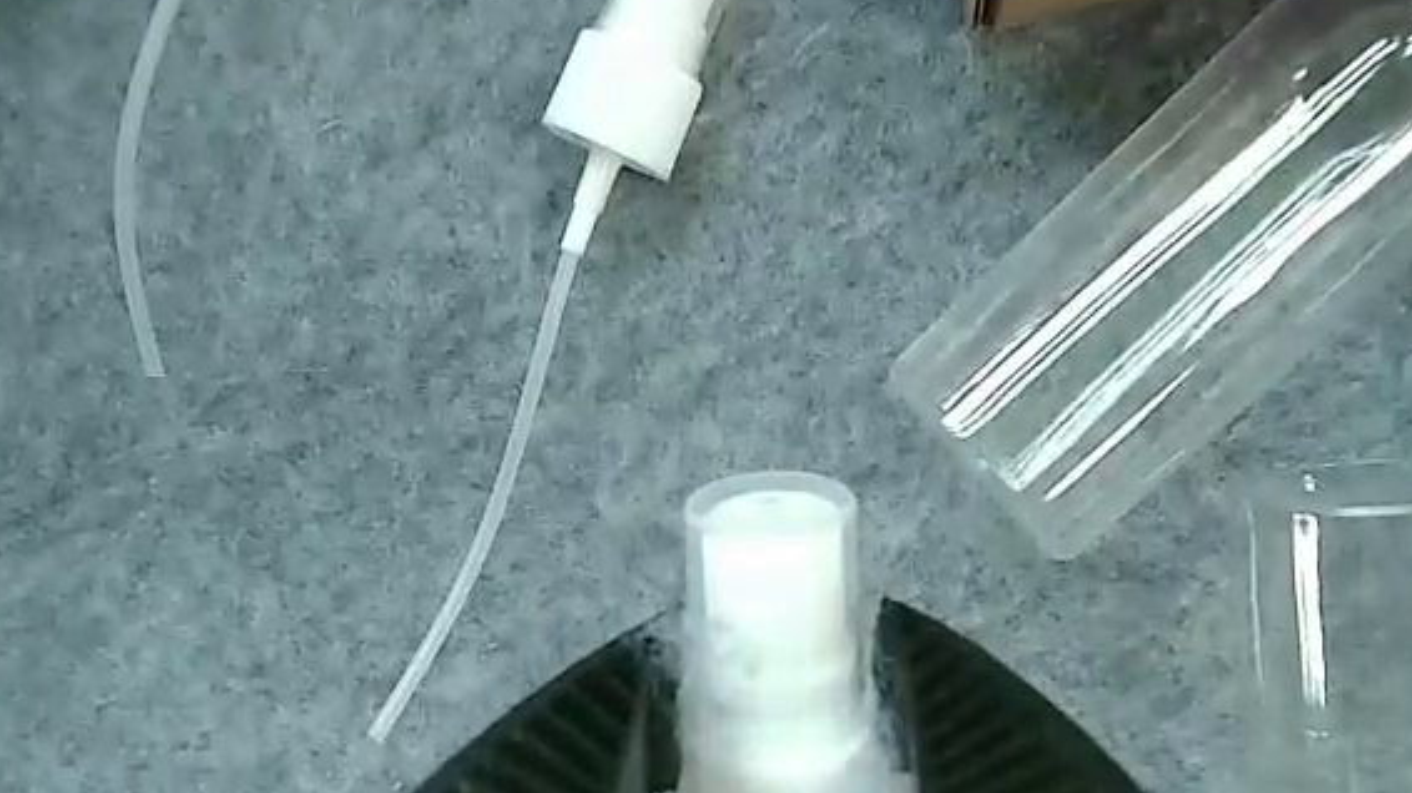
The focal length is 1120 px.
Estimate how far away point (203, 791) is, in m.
0.232
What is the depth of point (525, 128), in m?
0.202
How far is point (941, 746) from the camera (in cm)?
10.9
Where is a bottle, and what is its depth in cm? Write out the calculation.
Pixel: (1206, 258)
Edge pixels: (1180, 95), (1364, 291)
Size in the image = sqrt((1364 - 1180)**2 + (291 - 95)**2) = 269 px
Actual size ~ 4.5 cm
Distance = focal length * actual size / size in the image = 1120 * 4.5 / 269 = 18.7 cm
